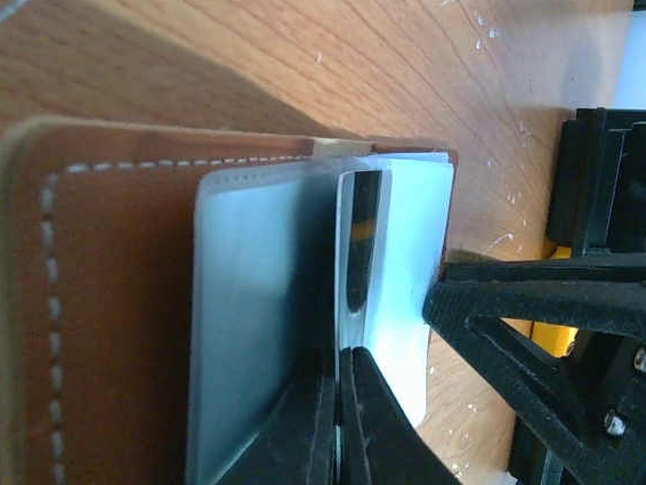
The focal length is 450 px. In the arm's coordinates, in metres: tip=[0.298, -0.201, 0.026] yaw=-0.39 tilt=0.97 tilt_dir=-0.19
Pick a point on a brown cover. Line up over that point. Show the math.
Brown cover: at (93, 199)
Spot straight below the gripper: (273, 350)
Gap right in the image ≈ -0.037 m
Gap up in the image ≈ 0.044 m
Image right, in the arm's axes = (cos(yaw), sin(yaw)) = (cos(-0.39), sin(-0.39)) = (0.925, -0.380)
Image up, in the arm's axes = (-sin(yaw), cos(yaw)) = (0.380, 0.925)
Move = gap right · image right + gap up · image up = -0.037 · (0.925, -0.380) + 0.044 · (0.380, 0.925) = (-0.018, 0.055) m
Target = tip + move = (0.298, -0.201) + (-0.018, 0.055) = (0.280, -0.146) m
Length of the move = √((-0.018)² + 0.055²) = 0.058 m
Already lined up (within 0.02 m)? 0.058 ≥ 0.02, so no
